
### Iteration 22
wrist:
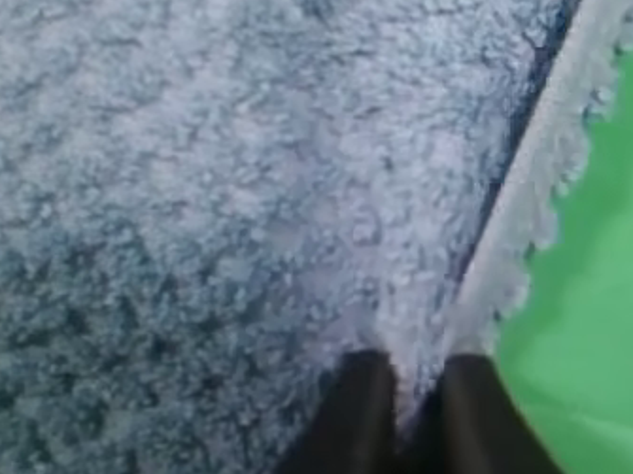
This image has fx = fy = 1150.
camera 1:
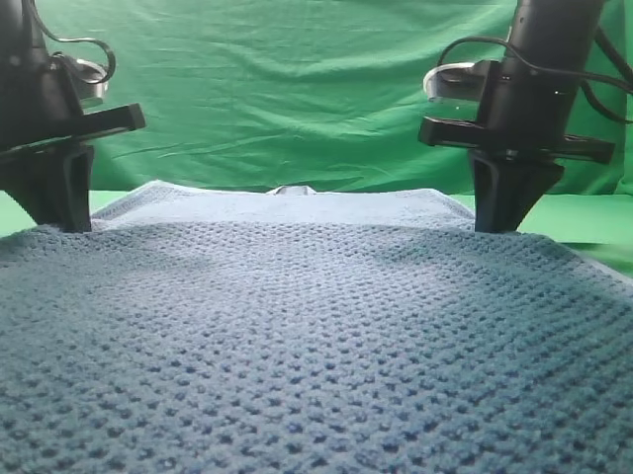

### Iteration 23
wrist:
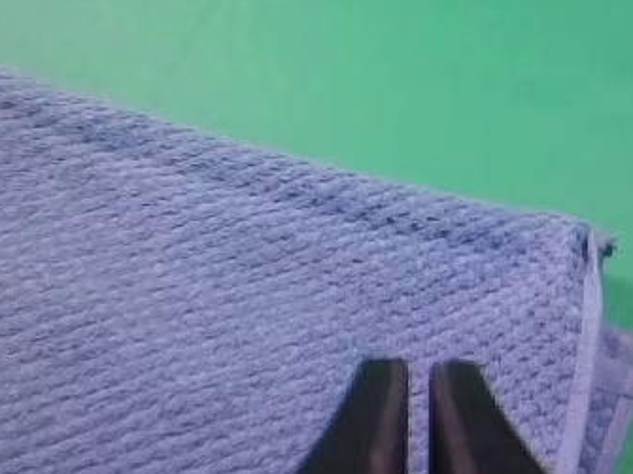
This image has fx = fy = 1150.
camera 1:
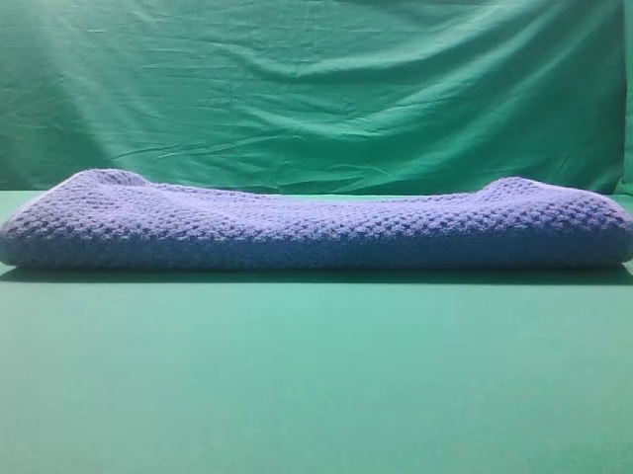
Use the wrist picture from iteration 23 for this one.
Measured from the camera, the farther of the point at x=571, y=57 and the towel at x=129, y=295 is the point at x=571, y=57.
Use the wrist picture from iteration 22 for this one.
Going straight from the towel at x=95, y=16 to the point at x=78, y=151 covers 1.7 centimetres.
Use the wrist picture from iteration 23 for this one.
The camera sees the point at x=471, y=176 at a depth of 52.7 centimetres.
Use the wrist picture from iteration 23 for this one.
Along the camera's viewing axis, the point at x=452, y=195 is 49.8 centimetres out.
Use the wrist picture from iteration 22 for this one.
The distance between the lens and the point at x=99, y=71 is 14.7 centimetres.
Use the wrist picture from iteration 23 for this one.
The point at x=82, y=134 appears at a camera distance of 53.1 centimetres.
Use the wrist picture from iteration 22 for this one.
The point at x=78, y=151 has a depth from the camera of 14.8 centimetres.
